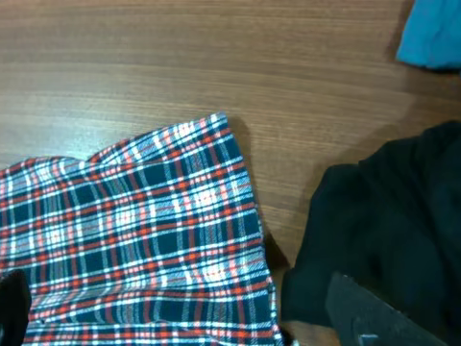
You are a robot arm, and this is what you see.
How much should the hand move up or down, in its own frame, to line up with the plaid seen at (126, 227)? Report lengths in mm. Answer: 116 millimetres down
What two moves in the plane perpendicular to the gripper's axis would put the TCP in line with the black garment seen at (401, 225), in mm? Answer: 138 millimetres to the right and 42 millimetres down
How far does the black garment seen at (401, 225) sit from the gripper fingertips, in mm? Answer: About 173 millimetres
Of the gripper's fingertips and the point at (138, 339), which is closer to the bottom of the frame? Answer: The point at (138, 339)
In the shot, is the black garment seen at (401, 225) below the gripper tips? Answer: No
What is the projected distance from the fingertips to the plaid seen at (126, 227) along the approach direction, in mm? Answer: About 199 millimetres
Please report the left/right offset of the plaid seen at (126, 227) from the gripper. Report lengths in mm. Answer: 64 millimetres to the left
